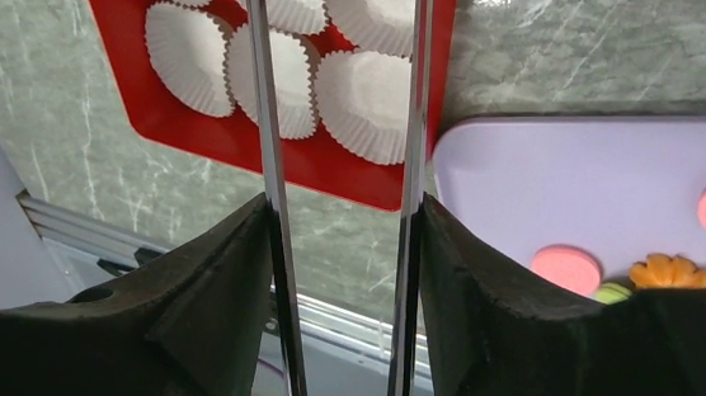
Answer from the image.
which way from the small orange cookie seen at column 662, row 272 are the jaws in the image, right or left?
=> left
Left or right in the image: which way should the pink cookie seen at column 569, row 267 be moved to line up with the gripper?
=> left
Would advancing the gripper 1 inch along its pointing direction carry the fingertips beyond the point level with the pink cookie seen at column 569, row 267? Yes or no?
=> no
